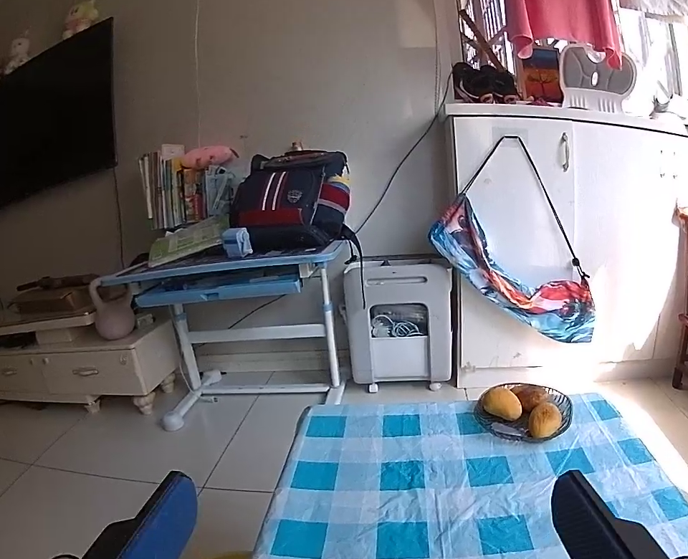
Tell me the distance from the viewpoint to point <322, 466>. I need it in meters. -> I'd say 0.538m.
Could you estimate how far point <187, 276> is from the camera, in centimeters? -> Around 139.8cm.
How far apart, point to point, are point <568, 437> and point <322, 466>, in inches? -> approx 13.6in
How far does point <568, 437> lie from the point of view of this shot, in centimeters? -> I'd say 53.3cm.
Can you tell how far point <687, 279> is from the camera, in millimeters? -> Point <687, 279> sits about 1263mm away.
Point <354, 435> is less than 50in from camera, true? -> Yep
